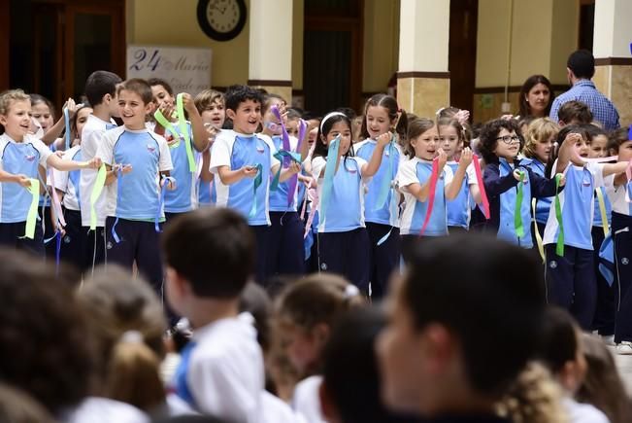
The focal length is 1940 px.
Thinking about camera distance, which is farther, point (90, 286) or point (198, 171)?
point (198, 171)

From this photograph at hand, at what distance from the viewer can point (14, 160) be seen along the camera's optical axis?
13.3 metres

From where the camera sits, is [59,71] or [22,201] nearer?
[22,201]

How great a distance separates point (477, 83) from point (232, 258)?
2239cm

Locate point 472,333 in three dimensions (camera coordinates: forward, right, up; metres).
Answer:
(2.89, 0.23, -0.18)

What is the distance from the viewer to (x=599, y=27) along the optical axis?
58.3ft

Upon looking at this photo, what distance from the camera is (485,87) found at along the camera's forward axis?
26862 mm

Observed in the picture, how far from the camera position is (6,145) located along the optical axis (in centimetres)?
1337

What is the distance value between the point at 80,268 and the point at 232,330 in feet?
32.0

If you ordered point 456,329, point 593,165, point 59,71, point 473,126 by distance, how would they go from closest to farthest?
point 456,329
point 593,165
point 473,126
point 59,71

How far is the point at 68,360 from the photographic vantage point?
3.00 meters

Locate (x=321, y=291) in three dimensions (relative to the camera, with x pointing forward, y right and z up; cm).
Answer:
(529, 2, -22)

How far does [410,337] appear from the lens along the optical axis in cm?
295

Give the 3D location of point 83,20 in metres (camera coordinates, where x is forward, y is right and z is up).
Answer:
(28.15, -3.36, 2.76)

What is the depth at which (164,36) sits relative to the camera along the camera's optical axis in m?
27.5

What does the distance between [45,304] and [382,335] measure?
60cm

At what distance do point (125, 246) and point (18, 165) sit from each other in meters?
1.12

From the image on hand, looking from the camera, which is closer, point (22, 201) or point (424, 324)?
point (424, 324)

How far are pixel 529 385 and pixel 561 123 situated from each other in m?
10.9

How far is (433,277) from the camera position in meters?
2.93

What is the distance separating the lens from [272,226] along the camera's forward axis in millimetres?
13809

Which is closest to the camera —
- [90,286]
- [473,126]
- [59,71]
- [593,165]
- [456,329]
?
[456,329]

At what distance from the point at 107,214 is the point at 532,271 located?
10.1 metres
